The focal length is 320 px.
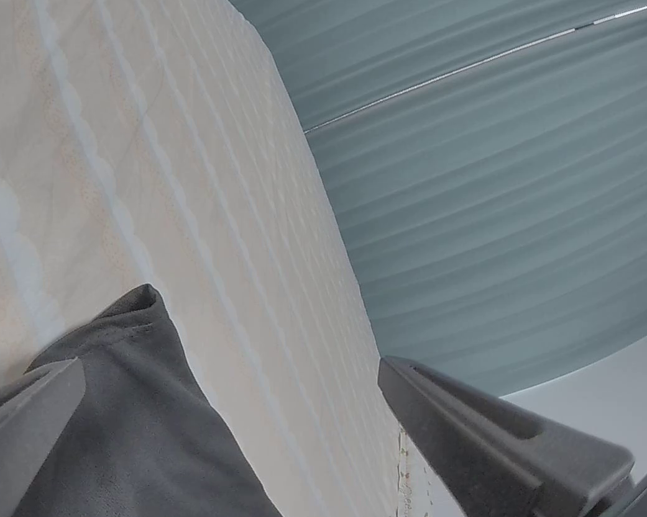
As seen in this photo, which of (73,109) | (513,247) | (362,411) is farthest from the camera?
(513,247)

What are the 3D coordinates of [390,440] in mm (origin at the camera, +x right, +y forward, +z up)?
(245, 1055, -605)

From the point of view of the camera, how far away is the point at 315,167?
3.599 feet

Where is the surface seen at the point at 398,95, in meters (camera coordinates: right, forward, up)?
(0.355, 1.317, 0.684)

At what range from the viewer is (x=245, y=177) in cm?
39.8

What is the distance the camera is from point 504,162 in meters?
1.379

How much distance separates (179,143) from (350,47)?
4.325 ft

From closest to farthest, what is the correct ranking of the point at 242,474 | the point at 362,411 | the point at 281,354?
the point at 242,474, the point at 281,354, the point at 362,411

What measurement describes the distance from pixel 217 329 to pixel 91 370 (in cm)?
12.4

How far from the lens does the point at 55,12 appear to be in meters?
0.127

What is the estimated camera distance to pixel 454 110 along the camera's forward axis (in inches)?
52.07

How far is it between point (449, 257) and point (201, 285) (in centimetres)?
147.2

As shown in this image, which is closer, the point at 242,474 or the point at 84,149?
the point at 84,149

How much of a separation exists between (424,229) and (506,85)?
739 mm

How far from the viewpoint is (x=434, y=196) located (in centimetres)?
145.5

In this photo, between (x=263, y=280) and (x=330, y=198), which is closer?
(x=263, y=280)

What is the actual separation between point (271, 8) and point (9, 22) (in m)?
1.513

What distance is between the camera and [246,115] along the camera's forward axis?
48.8cm

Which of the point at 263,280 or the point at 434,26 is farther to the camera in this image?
the point at 434,26

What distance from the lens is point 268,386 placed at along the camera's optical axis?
0.312 meters

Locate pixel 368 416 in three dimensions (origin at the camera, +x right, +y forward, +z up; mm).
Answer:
(124, 799, -393)

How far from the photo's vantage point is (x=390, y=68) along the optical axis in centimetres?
128.0

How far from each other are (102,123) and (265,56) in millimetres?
896
